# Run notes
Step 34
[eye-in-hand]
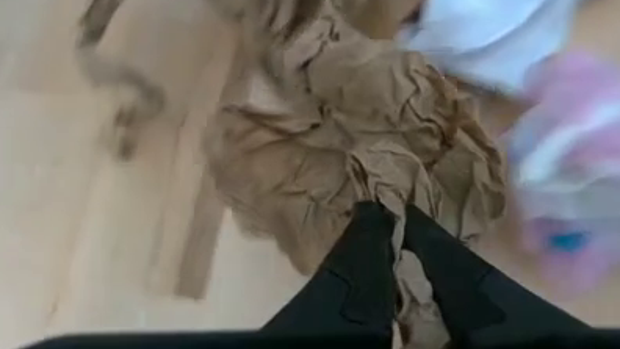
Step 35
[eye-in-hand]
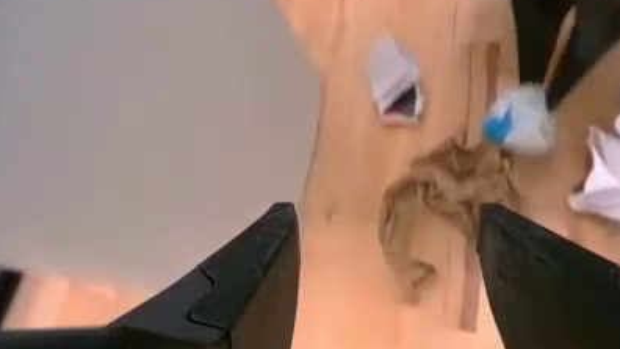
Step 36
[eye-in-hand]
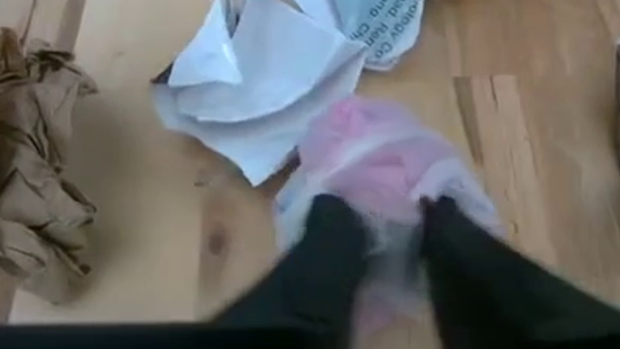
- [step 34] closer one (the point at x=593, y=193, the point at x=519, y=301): The point at x=519, y=301.
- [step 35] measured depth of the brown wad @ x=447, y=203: 316 millimeters.
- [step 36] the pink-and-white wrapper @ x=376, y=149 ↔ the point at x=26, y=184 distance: 81 millimeters.
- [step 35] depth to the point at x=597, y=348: 63 millimeters.
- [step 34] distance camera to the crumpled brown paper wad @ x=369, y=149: 118 millimeters.
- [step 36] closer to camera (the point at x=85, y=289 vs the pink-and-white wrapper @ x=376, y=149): The pink-and-white wrapper @ x=376, y=149.
